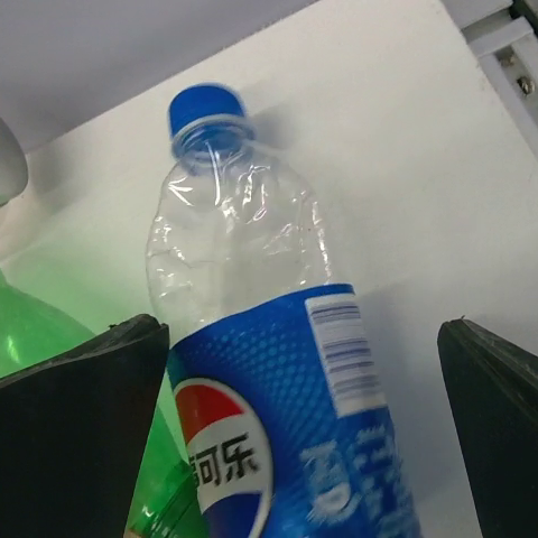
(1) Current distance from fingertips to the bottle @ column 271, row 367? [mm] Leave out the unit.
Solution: 32
